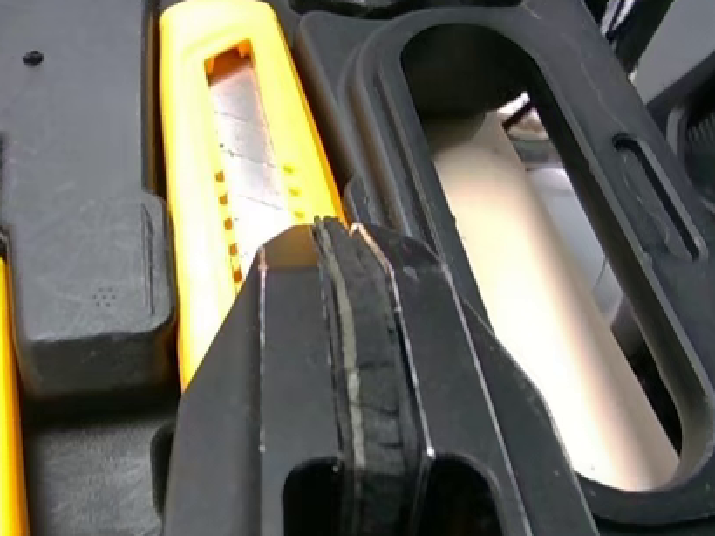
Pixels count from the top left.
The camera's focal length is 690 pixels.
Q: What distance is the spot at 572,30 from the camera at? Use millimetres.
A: Approximately 141 mm
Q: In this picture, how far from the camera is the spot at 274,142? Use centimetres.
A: Approximately 12.0 cm
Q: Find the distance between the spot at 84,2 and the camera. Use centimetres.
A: Approximately 13.2 cm
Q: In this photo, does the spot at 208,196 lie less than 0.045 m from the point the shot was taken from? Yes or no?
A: No
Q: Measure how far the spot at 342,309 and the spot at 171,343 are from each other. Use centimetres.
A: Approximately 3.8 cm
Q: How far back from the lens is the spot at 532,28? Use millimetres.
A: Approximately 138 mm
